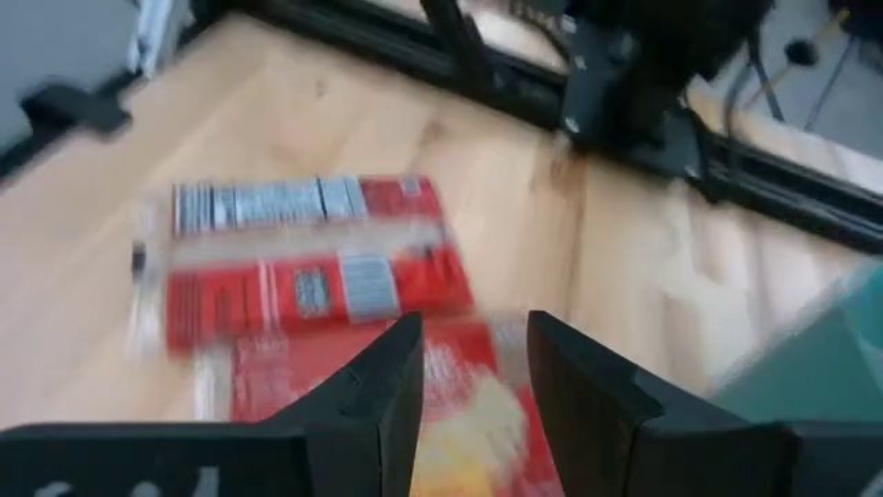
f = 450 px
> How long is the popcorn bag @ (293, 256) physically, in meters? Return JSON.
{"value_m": 0.177}
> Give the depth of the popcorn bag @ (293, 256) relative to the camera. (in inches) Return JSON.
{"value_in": 10.0}
